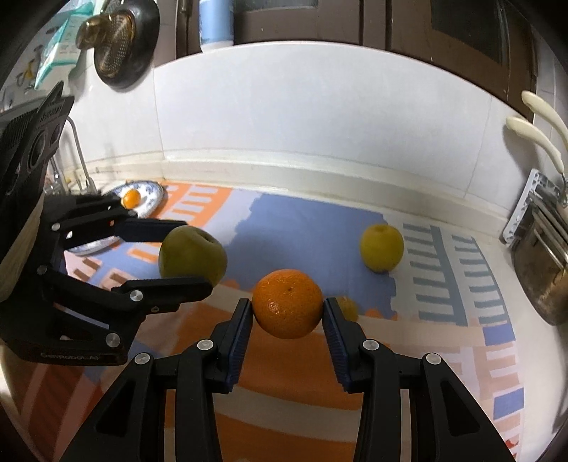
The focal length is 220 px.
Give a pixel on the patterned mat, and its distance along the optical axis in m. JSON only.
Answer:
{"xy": [305, 220], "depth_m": 0.287}

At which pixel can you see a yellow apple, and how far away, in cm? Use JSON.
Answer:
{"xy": [382, 246], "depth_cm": 19.8}

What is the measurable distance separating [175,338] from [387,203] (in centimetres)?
33.8

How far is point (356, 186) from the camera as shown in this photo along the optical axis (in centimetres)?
32.0

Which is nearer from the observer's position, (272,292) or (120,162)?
(272,292)

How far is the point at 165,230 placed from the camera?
5.65 inches

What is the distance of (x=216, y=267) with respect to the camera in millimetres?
137

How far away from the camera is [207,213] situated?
298mm

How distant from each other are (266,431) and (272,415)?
13 mm

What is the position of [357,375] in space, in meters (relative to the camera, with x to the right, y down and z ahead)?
(0.025, 0.047, 0.066)

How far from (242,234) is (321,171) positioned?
157 millimetres

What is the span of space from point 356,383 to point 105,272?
0.289 m

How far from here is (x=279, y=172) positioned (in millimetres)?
339

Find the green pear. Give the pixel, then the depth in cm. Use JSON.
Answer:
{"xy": [192, 255], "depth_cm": 12.6}

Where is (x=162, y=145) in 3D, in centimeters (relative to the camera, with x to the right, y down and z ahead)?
(-25.8, -20.4, 36.6)

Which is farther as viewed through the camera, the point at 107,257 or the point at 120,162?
the point at 120,162

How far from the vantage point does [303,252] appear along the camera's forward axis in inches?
9.58

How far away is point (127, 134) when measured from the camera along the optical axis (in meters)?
0.357

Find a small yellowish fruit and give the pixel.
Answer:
(347, 308)

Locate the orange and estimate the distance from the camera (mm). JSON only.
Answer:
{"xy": [288, 303], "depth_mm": 108}

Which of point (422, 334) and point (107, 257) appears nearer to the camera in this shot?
point (422, 334)

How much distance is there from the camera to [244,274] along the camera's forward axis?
21.7 cm
